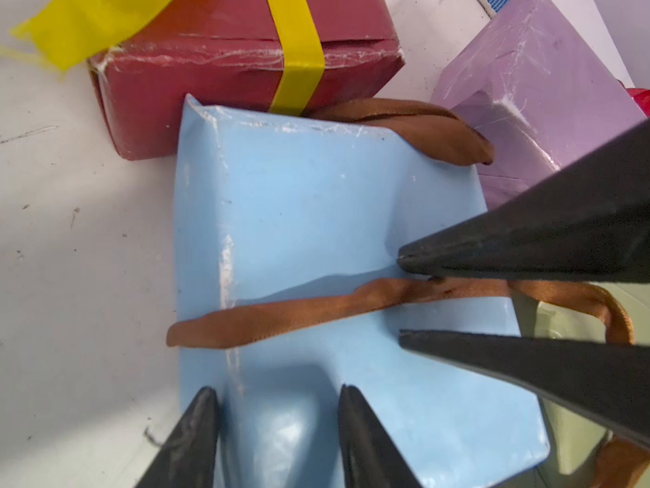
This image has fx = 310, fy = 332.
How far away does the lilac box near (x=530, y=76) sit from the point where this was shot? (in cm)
19.9 cm

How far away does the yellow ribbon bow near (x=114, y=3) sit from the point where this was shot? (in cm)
7.9 cm

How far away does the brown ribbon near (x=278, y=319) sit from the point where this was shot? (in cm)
9.2 cm

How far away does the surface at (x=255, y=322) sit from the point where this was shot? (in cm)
8.9 cm

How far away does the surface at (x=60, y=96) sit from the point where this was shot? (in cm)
13.9 cm

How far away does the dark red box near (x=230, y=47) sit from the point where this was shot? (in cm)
10.6 cm

